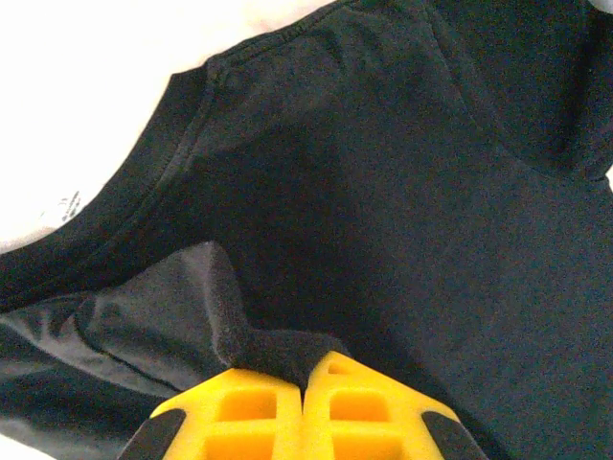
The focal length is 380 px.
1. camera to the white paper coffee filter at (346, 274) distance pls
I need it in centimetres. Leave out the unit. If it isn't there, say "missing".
missing
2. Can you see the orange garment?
no
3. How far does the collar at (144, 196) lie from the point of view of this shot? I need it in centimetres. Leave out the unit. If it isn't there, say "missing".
19.8
